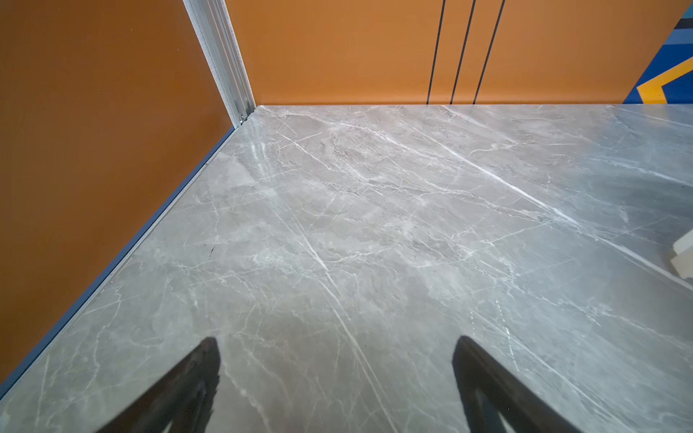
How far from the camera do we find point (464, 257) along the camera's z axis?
0.640 ft

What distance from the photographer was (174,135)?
33.4cm

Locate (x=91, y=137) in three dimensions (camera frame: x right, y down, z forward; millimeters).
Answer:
(-250, -70, 243)

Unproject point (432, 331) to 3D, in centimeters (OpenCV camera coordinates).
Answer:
(6.0, 7.4, 16.1)

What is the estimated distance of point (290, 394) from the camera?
14.4 centimetres

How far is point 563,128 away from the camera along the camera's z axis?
30.1 cm

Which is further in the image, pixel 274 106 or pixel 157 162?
pixel 274 106

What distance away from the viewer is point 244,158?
323 mm

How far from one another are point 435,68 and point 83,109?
17.31 inches

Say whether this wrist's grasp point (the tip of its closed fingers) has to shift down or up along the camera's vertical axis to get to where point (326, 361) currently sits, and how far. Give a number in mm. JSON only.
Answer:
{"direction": "down", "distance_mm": 38}

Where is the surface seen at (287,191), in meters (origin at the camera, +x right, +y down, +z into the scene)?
(-0.059, -0.021, 0.268)

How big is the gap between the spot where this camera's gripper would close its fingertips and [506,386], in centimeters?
5.4

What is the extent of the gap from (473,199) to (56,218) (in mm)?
388

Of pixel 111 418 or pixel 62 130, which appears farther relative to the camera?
pixel 62 130

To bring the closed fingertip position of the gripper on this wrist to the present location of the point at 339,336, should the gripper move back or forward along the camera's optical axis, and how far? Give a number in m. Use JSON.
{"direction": "forward", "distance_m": 0.069}

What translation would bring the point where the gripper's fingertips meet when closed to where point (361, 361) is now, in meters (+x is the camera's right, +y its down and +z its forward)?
(0.013, 0.038, 0.058)

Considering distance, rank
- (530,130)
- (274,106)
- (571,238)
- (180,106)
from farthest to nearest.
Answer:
(274,106) > (180,106) > (530,130) > (571,238)

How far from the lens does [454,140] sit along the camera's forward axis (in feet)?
1.00

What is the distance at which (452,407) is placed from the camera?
0.13 metres

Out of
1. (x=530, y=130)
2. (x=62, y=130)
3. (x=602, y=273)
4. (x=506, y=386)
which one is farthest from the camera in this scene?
(x=530, y=130)

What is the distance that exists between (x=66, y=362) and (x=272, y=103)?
418mm

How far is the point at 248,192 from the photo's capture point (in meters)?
0.27

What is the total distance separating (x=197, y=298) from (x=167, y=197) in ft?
0.64

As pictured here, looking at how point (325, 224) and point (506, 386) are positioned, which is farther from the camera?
point (325, 224)

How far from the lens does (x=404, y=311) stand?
0.17 metres

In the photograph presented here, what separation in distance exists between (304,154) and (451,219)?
0.628 feet

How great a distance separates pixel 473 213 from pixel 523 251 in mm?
47
